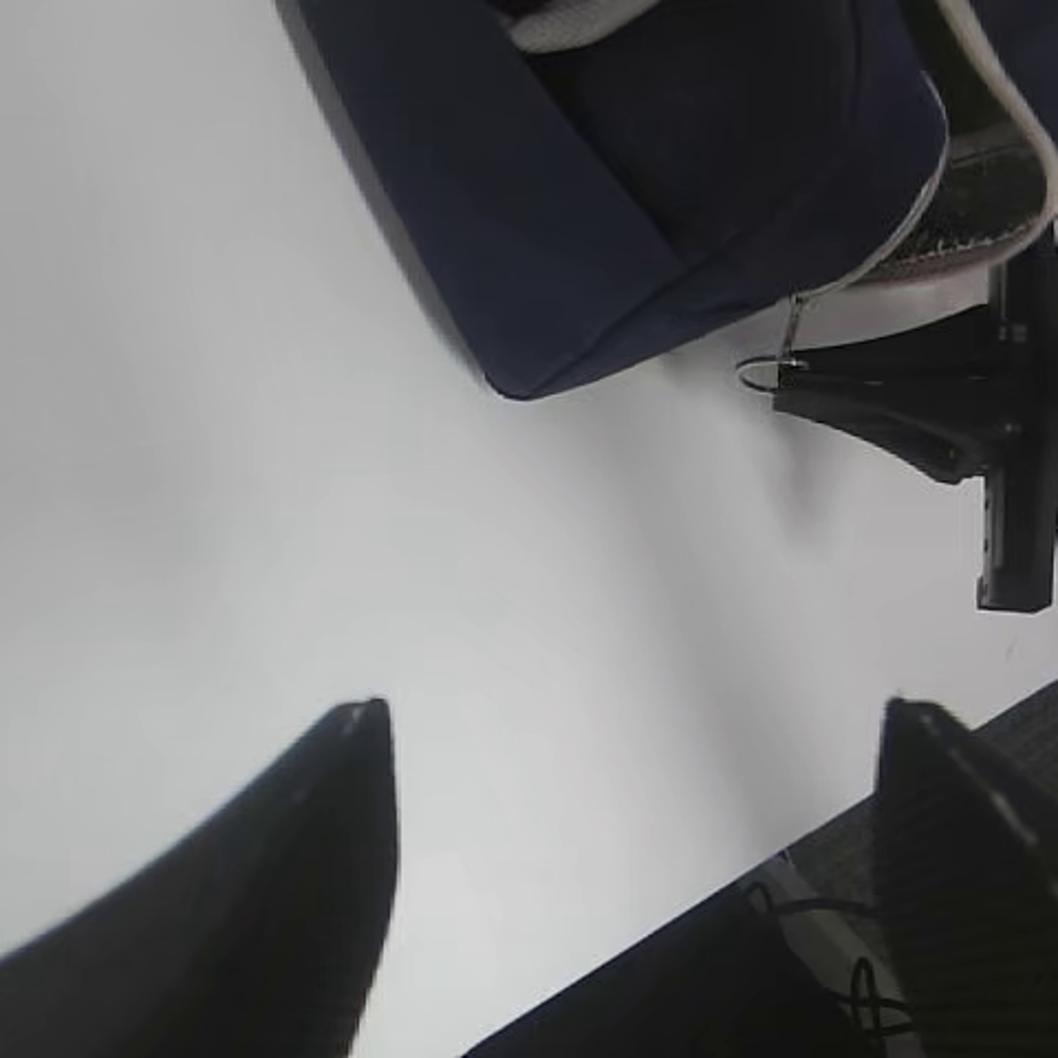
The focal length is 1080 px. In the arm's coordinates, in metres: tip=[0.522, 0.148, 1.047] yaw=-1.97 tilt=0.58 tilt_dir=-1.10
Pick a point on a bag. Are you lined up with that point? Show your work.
Bag: pixel (644, 199)
Going straight down, the gripper lands at: (296, 628)
Gap right in the picture ~ 0.074 m
Gap up in the picture ~ 0.125 m
Picture right, in the arm's axes = (cos(yaw), sin(yaw)) = (cos(-1.97), sin(-1.97)) = (-0.389, -0.921)
Picture up, in the arm's axes = (-sin(yaw), cos(yaw)) = (0.921, -0.389)
Move = gap right * picture right + gap up * picture up = 0.074 * (-0.389, -0.921) + 0.125 * (0.921, -0.389) = (0.086, -0.117) m
New position = tip + move = (0.522, 0.148) + (0.086, -0.117) = (0.608, 0.031) m
Distance to move = sqrt(0.086**2 + (-0.117)**2) = 0.145 m
Lined up (within 0.02 m)? 0.145 >= 0.02, so no
